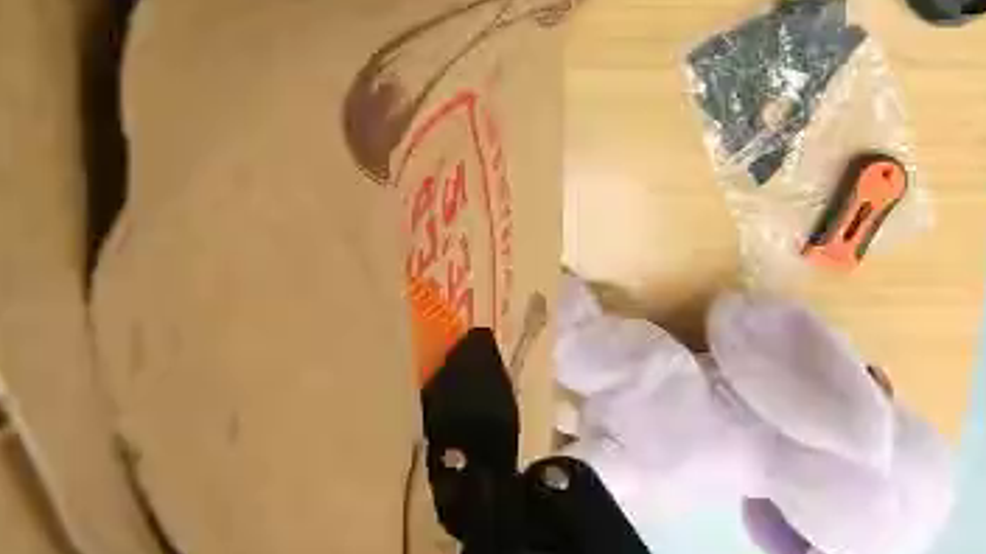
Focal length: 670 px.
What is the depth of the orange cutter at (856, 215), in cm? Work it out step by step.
Real span ~ 10.3 cm
Endpoints: (827, 268), (889, 158)
Apparent span = sqrt((889 - 827)**2 + (268 - 158)**2) = 126 px
Distance = focal length * real span / apparent span = 670 * 10.3 / 126 = 54.8 cm
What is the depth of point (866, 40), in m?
0.544
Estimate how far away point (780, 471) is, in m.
0.467
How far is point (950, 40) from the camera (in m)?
0.544
